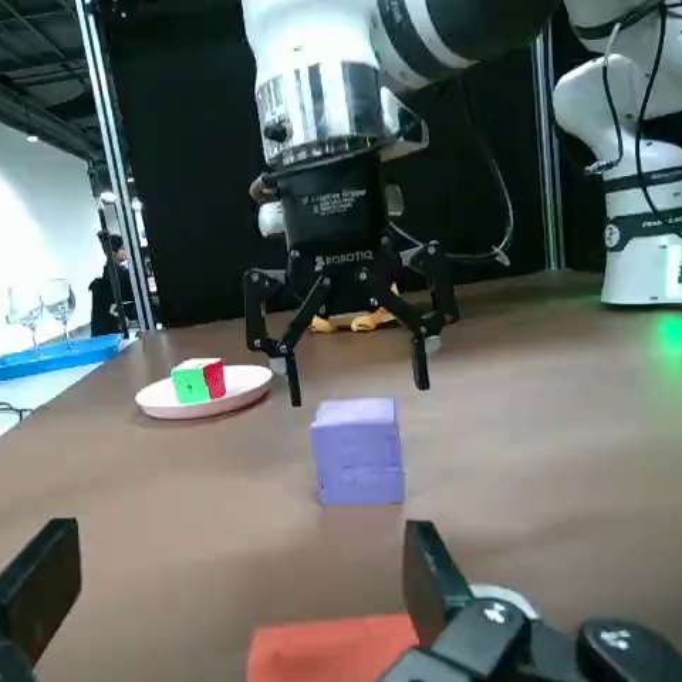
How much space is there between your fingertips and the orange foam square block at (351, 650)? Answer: Approximately 6.2 cm.
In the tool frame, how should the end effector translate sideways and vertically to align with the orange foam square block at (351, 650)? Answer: The gripper should go 3.3 cm right and 5.0 cm down.
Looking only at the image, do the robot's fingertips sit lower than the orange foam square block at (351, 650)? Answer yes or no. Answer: No.
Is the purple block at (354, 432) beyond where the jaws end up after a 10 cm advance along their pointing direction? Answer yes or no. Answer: Yes.
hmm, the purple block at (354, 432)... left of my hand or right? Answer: I'd say right.
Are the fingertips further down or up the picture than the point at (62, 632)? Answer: The fingertips are further up in the picture.
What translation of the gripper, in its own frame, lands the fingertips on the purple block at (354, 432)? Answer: The TCP reaches the purple block at (354, 432) after a tool-frame translation of 6.0 cm right, 3.6 cm down and 22.6 cm forward.
